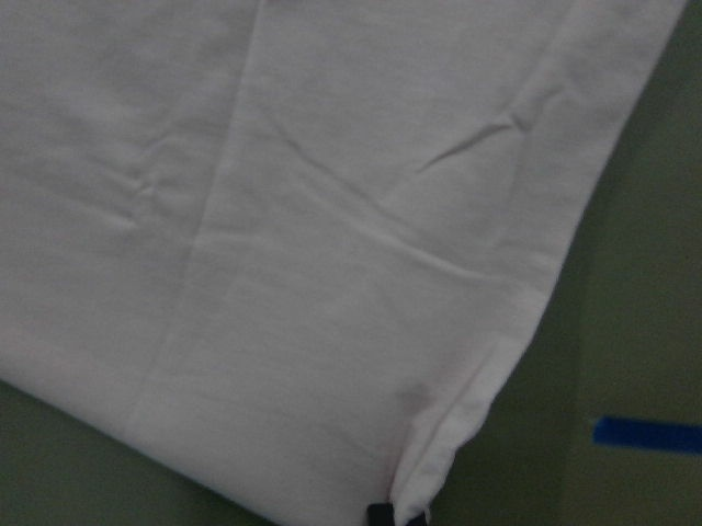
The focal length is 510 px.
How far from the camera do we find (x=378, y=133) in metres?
0.174

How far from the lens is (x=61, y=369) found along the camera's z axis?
20.3cm

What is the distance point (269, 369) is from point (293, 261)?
1.64 inches

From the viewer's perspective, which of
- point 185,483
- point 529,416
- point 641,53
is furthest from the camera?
point 185,483

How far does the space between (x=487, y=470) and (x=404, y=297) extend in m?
0.072

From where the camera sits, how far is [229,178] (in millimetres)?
183

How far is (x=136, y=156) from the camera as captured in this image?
0.184m

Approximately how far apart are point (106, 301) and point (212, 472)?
0.256 ft

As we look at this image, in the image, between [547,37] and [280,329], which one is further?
[280,329]

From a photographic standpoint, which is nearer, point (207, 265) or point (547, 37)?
point (547, 37)

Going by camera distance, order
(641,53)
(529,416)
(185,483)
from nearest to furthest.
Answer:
(641,53) < (529,416) < (185,483)

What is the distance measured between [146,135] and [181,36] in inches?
1.45

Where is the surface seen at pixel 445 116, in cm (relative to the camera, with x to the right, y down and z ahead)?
(3.1, -4.8, 17.0)

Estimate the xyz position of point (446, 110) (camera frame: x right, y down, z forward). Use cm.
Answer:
(3.2, -5.1, 16.9)

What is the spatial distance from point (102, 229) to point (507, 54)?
0.514ft

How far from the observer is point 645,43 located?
15.5 centimetres

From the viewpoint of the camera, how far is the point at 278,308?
188 mm

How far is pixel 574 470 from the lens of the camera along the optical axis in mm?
182

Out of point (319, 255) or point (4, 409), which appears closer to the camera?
point (319, 255)

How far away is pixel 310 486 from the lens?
190 millimetres

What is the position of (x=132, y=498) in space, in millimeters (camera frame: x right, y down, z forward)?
(-90, 97, 207)

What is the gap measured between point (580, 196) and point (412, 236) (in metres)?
0.056

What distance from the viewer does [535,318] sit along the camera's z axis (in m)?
0.171
